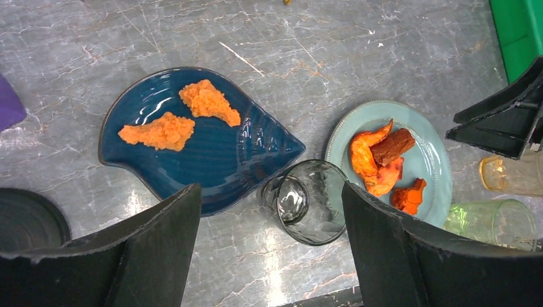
The plate seen at x=228, y=159 — how wide is it in reality (inches)?
Answer:
It measures about 6.5 inches.
Looking at this photo, what's the depth of the green tray (inches)?
Answer:
It's roughly 19.6 inches from the lens.
Estimate the camera's range to the plate seen at x=228, y=159. Give it in inches.
Answer:
I'd say 12.6 inches.
